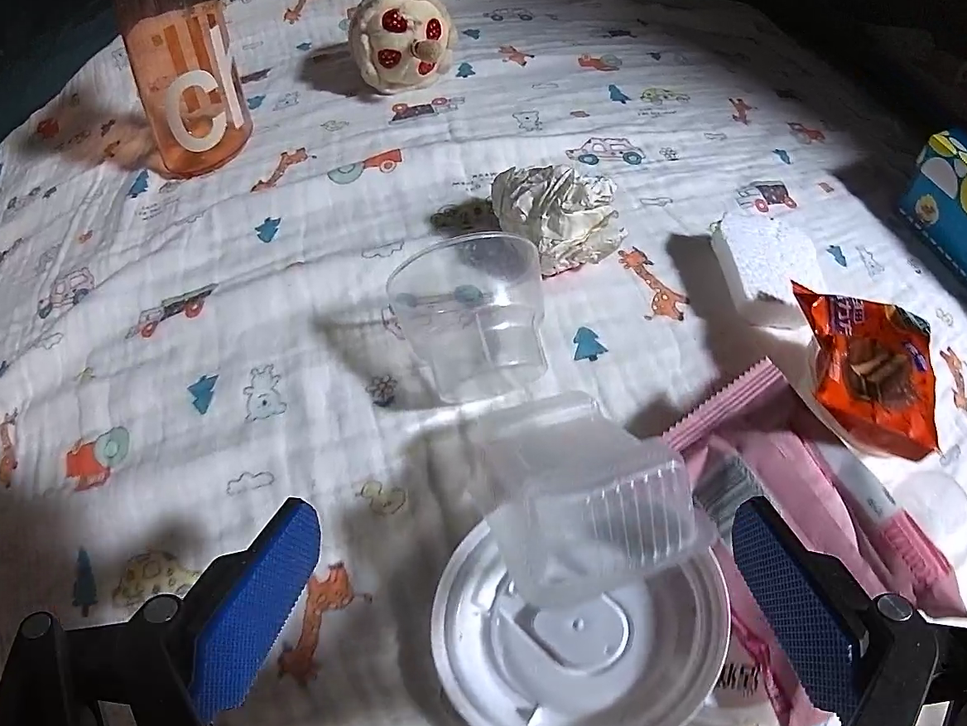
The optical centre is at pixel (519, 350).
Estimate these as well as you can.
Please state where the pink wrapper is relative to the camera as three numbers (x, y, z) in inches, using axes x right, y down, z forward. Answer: (3.6, 1.9, 5.7)
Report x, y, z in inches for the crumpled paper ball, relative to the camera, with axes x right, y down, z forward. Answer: (0.6, -2.6, 8.6)
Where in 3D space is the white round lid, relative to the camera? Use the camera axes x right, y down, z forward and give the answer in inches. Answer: (0.8, 3.8, 5.8)
